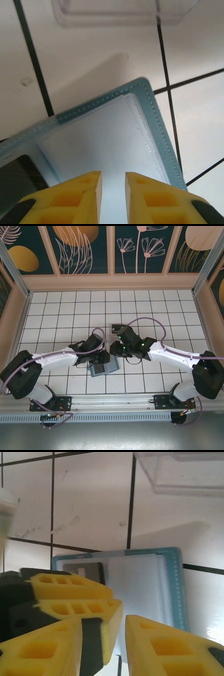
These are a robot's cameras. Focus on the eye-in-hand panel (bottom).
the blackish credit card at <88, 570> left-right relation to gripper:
left
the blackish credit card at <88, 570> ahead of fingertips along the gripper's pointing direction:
0.113 metres
